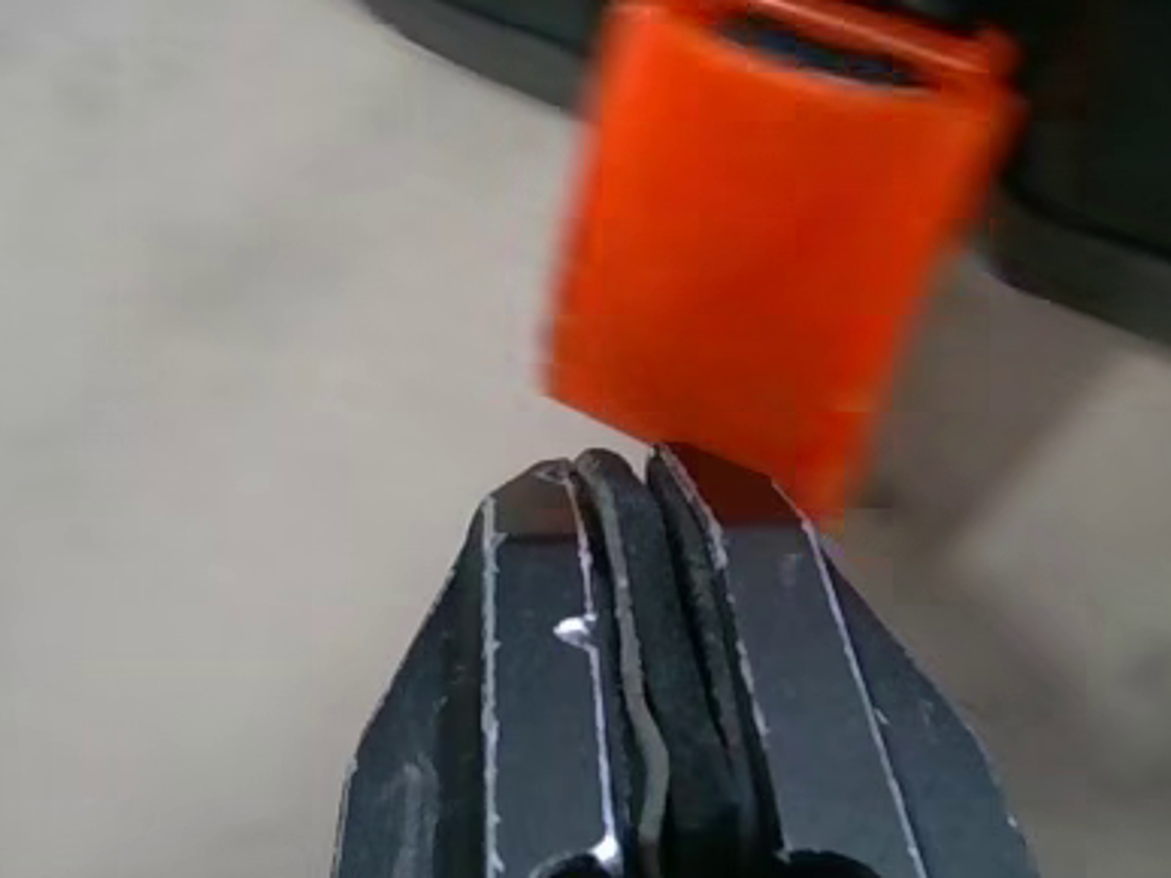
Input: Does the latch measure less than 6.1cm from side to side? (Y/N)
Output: Y.
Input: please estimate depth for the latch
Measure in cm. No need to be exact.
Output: 8cm.
